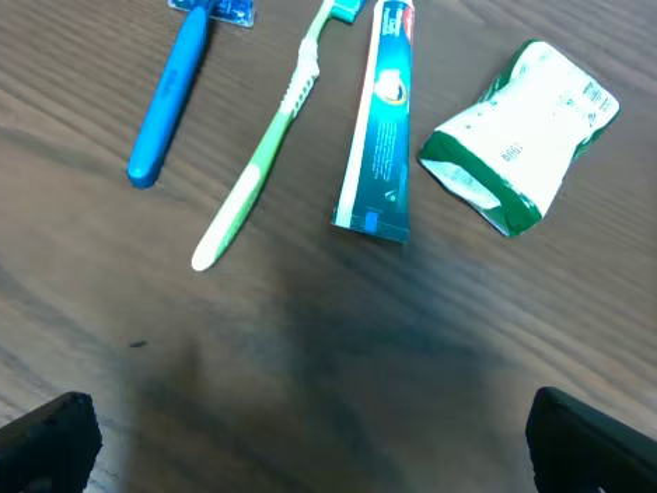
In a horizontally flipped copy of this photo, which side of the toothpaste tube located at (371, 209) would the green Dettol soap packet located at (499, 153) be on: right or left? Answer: left
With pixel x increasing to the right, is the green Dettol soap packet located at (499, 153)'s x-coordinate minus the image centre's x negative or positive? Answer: positive
